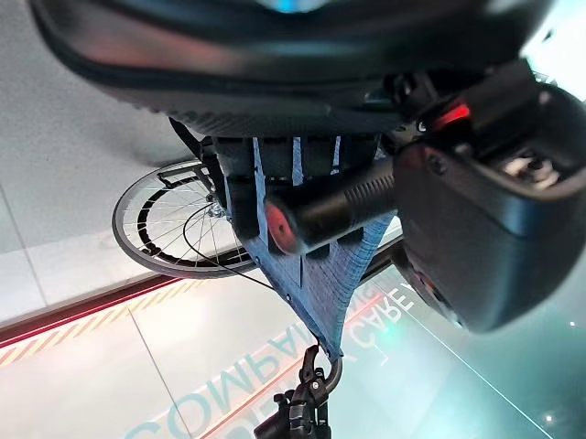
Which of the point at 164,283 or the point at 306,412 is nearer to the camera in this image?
the point at 306,412

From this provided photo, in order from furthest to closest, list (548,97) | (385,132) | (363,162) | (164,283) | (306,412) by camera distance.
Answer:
(164,283) → (306,412) → (363,162) → (385,132) → (548,97)

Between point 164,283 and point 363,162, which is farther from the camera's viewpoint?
point 164,283

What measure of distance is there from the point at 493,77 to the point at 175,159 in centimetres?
91.1

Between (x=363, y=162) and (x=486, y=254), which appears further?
(x=363, y=162)

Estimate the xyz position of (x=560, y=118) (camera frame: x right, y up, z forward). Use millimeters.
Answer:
(47, 20, 51)

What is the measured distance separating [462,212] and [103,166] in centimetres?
87.5

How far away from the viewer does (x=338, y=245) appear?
19.0 cm

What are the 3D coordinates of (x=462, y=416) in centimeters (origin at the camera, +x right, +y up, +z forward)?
(59.4, -71.5, 104.8)

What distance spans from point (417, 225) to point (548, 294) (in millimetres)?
32

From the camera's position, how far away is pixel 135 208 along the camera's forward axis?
80.9cm

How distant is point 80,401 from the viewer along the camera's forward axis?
831 millimetres

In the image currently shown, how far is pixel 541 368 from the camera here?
1.30m

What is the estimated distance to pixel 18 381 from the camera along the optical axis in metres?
0.82

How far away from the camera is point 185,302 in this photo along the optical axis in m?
1.14

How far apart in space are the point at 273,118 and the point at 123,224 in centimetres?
86.2

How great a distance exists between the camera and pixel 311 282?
0.947 ft

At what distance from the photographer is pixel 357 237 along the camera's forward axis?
0.16 metres

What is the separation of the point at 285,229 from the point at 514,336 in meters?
1.80

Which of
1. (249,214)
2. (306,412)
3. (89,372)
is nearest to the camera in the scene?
(249,214)

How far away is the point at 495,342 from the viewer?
1.39 metres

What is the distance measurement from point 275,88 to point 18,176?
2.802 feet

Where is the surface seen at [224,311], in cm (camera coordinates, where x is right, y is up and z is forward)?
(-34.6, -34.6, 115.9)
